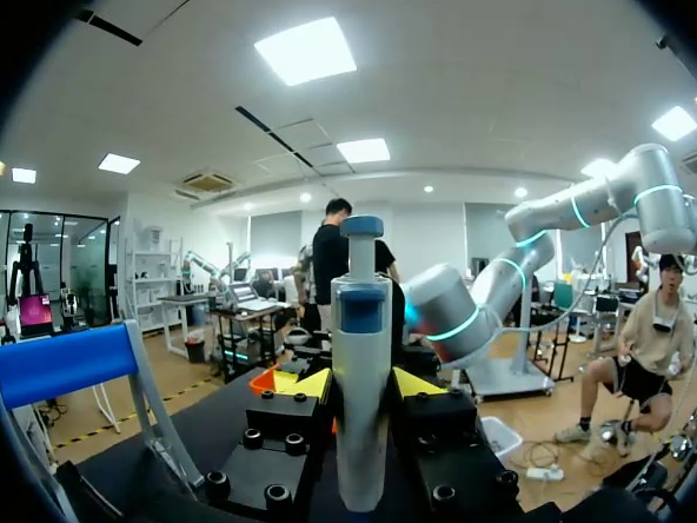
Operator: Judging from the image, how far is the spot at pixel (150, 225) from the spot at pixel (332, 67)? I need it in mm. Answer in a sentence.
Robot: A straight line from the spot at pixel (150, 225) to the spot at pixel (332, 67) would be 4258 mm long.
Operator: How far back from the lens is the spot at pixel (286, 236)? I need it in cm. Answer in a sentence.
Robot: The camera sees the spot at pixel (286, 236) at a depth of 590.0 cm.
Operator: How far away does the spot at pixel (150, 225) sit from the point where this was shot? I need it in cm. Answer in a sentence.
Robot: Looking through the camera, the spot at pixel (150, 225) is about 358.7 cm away.
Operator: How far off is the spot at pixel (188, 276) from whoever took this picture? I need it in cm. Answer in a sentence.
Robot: Seen from the camera, the spot at pixel (188, 276) lies at a depth of 256.0 cm.
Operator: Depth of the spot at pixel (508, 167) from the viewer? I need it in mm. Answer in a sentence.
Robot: The spot at pixel (508, 167) lies at roughly 3134 mm from the camera.
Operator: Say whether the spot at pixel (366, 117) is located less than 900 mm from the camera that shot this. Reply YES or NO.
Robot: NO.
